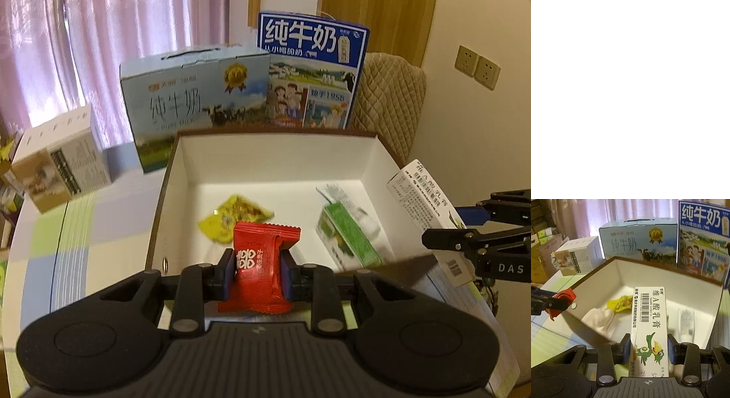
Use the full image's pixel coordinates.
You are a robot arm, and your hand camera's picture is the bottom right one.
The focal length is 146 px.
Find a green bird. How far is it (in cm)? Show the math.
Location: (648, 352)
Edges: (633, 358), (660, 346)
Apparent size = √((660 - 633)² + (358 - 346)²) = 30 px
Physical size ≈ 2.6 cm
Depth = focal length × physical size / apparent size = 146 × 2.6 / 30 = 12.7 cm
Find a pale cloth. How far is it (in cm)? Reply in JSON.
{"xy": [599, 319], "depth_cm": 35.0}
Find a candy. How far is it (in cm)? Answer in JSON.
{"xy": [569, 293], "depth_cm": 21.9}
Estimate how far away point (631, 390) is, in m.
0.051
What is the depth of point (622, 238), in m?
0.472
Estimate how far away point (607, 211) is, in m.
1.263
